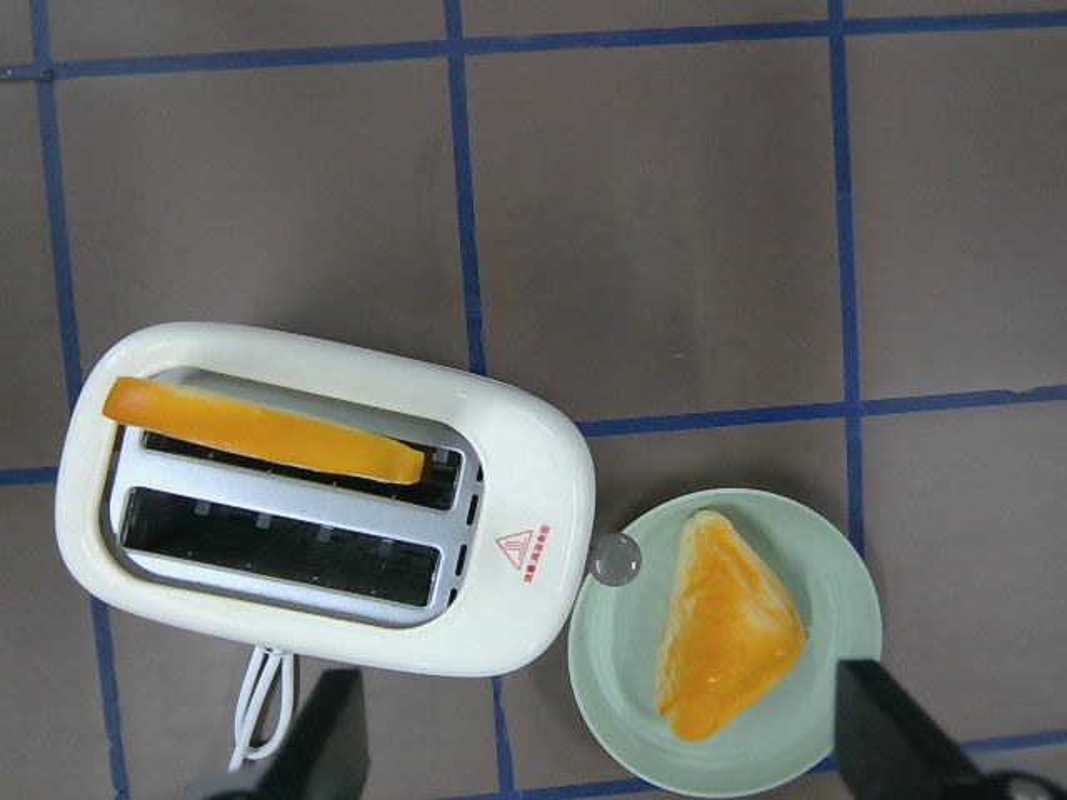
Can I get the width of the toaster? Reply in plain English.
5 inches wide.
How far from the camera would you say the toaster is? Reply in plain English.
About 13 inches from the camera.
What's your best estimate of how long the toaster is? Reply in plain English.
around 9 inches
